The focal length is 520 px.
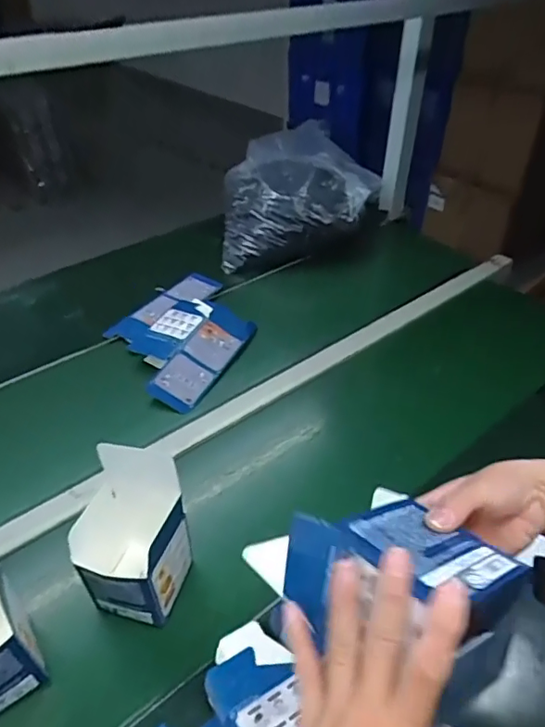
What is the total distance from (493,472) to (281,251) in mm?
740

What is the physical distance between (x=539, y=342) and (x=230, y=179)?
2.280 ft

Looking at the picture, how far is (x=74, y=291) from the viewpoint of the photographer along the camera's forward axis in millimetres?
979

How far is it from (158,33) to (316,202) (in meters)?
0.657

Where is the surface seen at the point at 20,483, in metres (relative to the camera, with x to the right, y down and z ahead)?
(-0.356, 0.170, 0.741)

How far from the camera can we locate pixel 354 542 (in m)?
0.320

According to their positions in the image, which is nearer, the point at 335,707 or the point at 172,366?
the point at 335,707

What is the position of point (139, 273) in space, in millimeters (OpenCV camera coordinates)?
(-264, -179, 1039)

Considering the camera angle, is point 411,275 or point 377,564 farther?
point 411,275

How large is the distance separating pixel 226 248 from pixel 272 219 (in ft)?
0.358

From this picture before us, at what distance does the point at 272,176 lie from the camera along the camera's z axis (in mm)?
1036

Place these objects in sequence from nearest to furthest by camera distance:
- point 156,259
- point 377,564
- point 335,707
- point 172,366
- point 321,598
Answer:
point 335,707
point 377,564
point 321,598
point 172,366
point 156,259

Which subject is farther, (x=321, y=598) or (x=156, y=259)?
(x=156, y=259)

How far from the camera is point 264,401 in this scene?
79.7 cm

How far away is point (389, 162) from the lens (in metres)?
1.102

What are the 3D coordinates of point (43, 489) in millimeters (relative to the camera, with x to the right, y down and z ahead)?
(-329, 180, 750)

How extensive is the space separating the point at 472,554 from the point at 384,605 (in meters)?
0.074

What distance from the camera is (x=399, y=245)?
3.894 ft

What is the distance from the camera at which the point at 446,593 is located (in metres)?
0.273

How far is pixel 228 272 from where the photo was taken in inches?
40.77

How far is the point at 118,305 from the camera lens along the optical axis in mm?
1033

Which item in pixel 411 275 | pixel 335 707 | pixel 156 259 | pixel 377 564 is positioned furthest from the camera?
pixel 411 275

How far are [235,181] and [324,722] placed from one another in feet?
3.303
